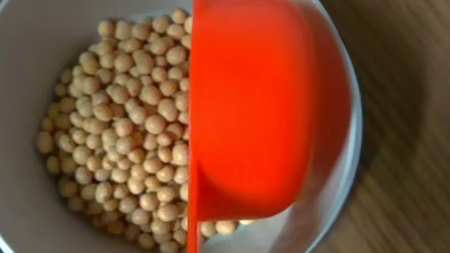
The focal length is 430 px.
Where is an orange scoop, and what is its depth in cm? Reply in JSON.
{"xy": [253, 58], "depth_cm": 10.1}
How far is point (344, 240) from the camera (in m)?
0.20
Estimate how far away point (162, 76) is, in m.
0.15
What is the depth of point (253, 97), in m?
0.10
